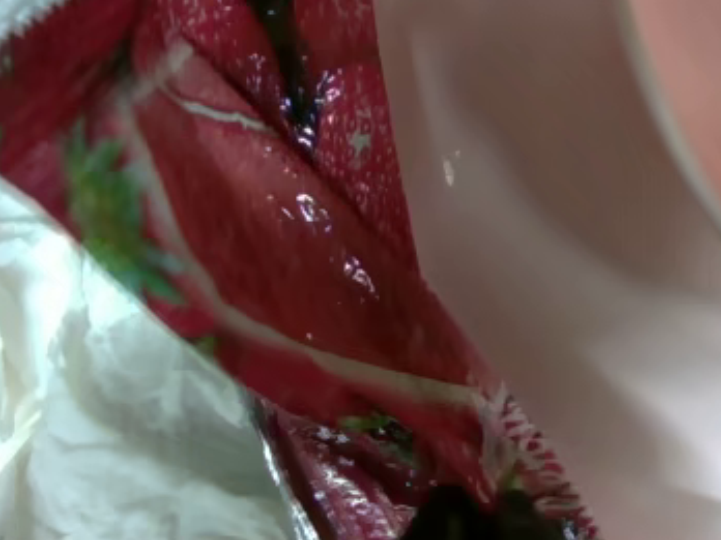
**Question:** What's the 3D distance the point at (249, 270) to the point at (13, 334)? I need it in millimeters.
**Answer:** about 39 millimeters

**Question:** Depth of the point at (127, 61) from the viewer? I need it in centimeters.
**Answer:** about 9.7 centimeters

